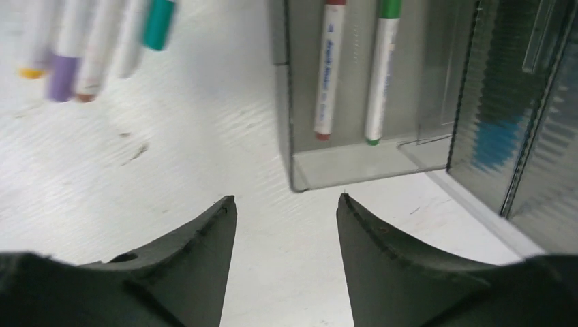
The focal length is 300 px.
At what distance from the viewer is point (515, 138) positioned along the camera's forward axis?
5.89 inches

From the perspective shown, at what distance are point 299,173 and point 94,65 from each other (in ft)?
0.537

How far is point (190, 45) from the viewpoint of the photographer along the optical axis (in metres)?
0.190

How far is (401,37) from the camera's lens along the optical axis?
0.696 feet

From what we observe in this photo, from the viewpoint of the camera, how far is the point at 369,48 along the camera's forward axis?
8.35 inches

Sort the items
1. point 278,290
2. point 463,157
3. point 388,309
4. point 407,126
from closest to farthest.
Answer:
1. point 388,309
2. point 463,157
3. point 407,126
4. point 278,290

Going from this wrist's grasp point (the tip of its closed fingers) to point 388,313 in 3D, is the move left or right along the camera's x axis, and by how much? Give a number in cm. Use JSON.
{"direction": "right", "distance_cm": 2.6}

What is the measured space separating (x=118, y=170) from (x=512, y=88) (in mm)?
256

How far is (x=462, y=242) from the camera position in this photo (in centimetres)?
35.1

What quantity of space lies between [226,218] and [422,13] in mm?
195

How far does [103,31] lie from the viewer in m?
0.169

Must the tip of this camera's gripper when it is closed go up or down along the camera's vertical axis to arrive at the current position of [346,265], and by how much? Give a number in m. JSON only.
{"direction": "down", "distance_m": 0.025}

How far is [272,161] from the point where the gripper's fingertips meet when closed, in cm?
9.8

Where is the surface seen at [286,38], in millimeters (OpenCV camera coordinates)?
(-2, -87, 199)

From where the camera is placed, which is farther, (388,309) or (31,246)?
(31,246)

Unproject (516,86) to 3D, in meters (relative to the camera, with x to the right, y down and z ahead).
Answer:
(0.112, -0.039, 0.143)

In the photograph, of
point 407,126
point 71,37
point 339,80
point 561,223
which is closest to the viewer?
point 561,223

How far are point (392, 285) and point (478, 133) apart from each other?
14.5cm

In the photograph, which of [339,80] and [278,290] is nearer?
[339,80]

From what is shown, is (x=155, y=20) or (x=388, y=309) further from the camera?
(x=155, y=20)

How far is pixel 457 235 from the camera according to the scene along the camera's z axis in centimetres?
34.3

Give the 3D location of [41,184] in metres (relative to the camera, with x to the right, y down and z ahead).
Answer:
(-0.183, 0.014, 0.215)

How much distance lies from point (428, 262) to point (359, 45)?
0.181 metres

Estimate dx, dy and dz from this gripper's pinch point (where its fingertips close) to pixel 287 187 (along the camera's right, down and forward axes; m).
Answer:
(-0.001, 0.001, 0.111)

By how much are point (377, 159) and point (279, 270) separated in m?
0.154

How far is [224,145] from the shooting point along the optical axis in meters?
0.229

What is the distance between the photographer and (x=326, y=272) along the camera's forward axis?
12.90 inches
